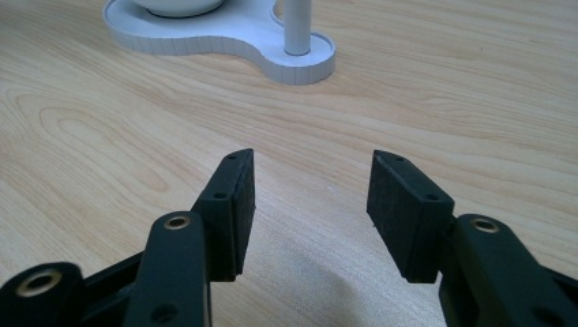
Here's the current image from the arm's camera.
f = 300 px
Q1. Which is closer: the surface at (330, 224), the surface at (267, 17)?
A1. the surface at (330, 224)

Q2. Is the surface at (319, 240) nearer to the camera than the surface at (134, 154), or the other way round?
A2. the surface at (319, 240)

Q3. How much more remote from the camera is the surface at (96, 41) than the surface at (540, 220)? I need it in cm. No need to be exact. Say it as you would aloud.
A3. thirteen centimetres

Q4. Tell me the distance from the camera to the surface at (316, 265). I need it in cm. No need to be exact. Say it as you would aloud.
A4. thirteen centimetres

